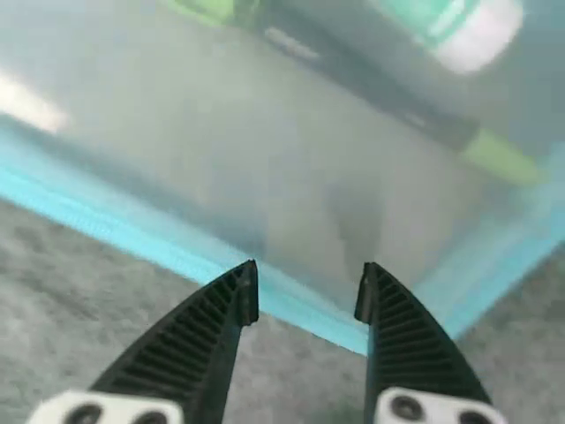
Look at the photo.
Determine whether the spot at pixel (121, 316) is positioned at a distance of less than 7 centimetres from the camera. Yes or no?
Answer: No
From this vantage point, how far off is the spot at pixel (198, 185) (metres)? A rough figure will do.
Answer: 0.13 metres
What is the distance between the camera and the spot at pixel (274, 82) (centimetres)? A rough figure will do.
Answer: 12 centimetres
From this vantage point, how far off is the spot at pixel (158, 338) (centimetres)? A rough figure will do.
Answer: 9 centimetres
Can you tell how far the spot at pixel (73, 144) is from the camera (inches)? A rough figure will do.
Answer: 5 inches
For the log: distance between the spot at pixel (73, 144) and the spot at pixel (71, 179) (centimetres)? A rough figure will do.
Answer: 1 centimetre
